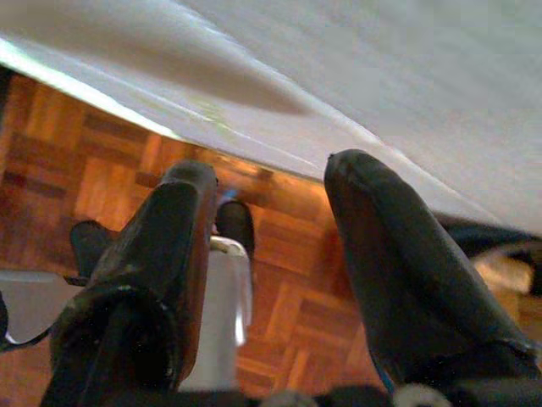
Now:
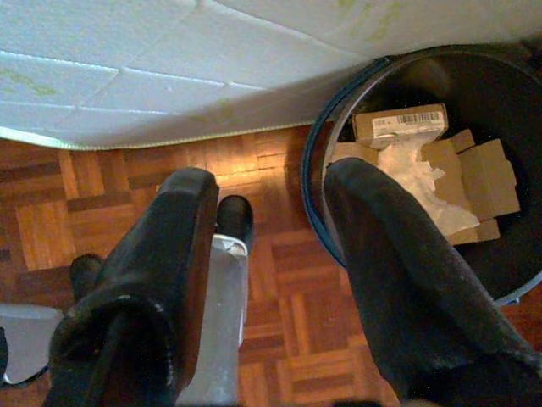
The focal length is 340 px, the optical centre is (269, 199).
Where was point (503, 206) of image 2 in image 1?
out of view
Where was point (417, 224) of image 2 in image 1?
on the gripper
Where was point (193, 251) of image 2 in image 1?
on the gripper
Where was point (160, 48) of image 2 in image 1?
hidden
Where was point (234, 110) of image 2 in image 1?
hidden
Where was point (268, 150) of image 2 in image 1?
hidden
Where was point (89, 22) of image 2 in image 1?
hidden
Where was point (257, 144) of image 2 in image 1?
hidden
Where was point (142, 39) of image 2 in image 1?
hidden
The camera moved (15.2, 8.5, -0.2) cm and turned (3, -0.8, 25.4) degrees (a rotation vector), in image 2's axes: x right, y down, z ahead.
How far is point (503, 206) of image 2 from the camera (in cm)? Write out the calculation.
In image 1: out of view, so can't triangulate
Depth by eye ~ 41.0 cm
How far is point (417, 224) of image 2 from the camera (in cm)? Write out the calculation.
In image 1: it moves with the camera, so can't triangulate
Depth by eye ~ 6.5 cm
